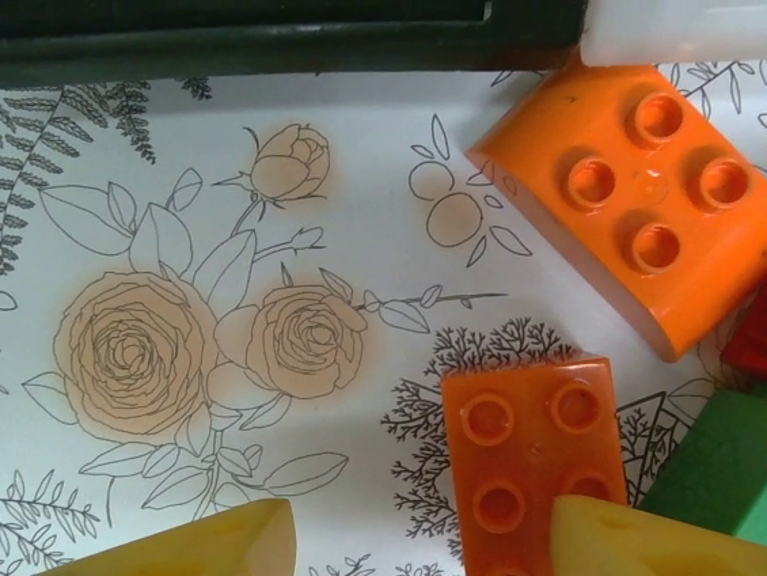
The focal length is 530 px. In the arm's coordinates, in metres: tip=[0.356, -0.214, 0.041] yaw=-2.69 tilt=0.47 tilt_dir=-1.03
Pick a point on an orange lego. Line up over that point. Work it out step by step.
Orange lego: pixel (532, 431)
Spot straight below the gripper: (429, 481)
Offset right in the image ≈ 0.020 m
Offset up in the image ≈ 0.014 m
Image right, in the arm's axes = (cos(yaw), sin(yaw)) = (cos(-2.69), sin(-2.69)) = (-0.900, -0.436)
Image up, in the arm's axes = (-sin(yaw), cos(yaw)) = (0.436, -0.900)
Move = offset right * image right + offset up * image up = 0.020 * (-0.900, -0.436) + 0.014 * (0.436, -0.900) = (-0.012, -0.021) m
Goal = tip + move = (0.356, -0.214) + (-0.012, -0.021) = (0.344, -0.235) m
Length of the move = sqrt((-0.012)^2 + (-0.021)^2) = 0.024 m
Lined up before moving (within 0.02 m)? 0.024 >= 0.02, so no
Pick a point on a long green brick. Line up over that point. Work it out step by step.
Long green brick: pixel (755, 474)
Spot straight below the gripper: (429, 481)
Offset right in the image ≈ 0.055 m
Offset up in the image ≈ 0.009 m
Image right, in the arm's axes = (cos(yaw), sin(yaw)) = (cos(-2.69), sin(-2.69)) = (-0.900, -0.436)
Image up, in the arm's axes = (-sin(yaw), cos(yaw)) = (0.436, -0.900)
Move = offset right * image right + offset up * image up = 0.055 * (-0.900, -0.436) + 0.009 * (0.436, -0.900) = (-0.046, -0.032) m
Goal = tip + move = (0.356, -0.214) + (-0.046, -0.032) = (0.310, -0.246) m
Length of the move = sqrt((-0.046)^2 + (-0.032)^2) = 0.056 m
Lined up before moving (within 0.02 m)? 0.056 >= 0.02, so no
